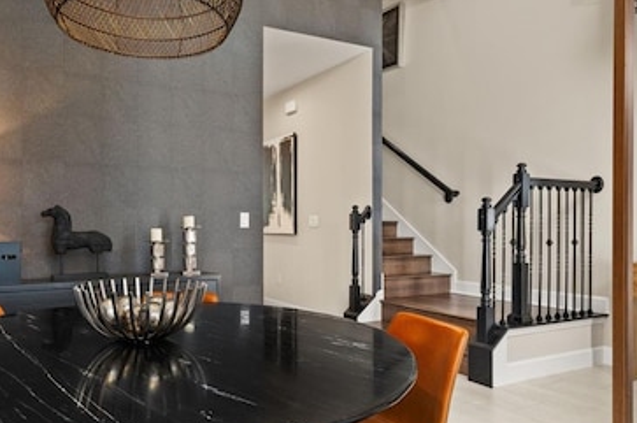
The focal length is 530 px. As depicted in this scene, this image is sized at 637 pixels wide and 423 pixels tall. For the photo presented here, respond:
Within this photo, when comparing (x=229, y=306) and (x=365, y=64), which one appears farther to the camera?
(x=365, y=64)

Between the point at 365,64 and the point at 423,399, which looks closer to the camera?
the point at 423,399

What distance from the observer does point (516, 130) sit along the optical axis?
16.9ft

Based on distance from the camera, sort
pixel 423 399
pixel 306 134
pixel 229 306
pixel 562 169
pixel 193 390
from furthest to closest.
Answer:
pixel 306 134, pixel 562 169, pixel 229 306, pixel 423 399, pixel 193 390

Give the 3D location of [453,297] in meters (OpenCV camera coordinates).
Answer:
(1.20, 0.80, 5.22)

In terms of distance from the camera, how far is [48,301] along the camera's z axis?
110 inches

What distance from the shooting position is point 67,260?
3.21m

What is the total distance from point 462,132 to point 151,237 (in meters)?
3.47

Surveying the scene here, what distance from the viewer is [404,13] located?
20.6ft

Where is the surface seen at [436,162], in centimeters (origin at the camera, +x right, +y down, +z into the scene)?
(118, -51, 594)

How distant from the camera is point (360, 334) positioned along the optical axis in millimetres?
1683

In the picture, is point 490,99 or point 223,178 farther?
point 490,99

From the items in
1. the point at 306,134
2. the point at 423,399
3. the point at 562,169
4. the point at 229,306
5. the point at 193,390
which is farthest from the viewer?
the point at 306,134

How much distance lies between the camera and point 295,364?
4.28 ft

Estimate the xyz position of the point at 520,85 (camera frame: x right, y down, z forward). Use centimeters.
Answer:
(171, -110, 513)

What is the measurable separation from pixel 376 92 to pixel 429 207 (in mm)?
1520

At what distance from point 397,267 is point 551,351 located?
1.71 meters

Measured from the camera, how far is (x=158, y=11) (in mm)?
2859

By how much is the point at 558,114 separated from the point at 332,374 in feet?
13.9

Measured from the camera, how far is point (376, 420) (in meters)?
1.71

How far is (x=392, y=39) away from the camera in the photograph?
644 centimetres

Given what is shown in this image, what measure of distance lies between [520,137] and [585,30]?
0.94m

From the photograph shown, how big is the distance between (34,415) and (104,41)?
6.04 feet
